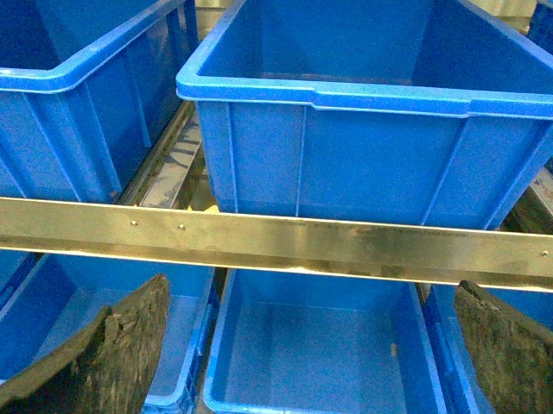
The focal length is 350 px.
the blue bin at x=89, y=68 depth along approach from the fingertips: 26.5 centimetres.
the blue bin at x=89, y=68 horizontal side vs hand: Left.
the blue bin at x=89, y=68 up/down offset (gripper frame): Up: 2.6 centimetres.
